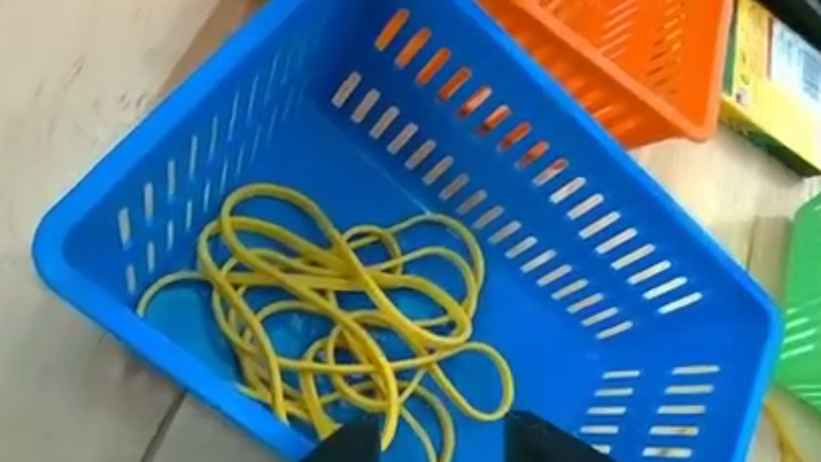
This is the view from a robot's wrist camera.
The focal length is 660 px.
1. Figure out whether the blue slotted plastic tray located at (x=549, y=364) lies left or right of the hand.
right
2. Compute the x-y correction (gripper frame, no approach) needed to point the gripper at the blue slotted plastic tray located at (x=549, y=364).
right: 1.6 inches and down: 1.1 inches
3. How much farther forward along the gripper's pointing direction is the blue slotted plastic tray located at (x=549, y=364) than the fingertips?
~3.8 inches
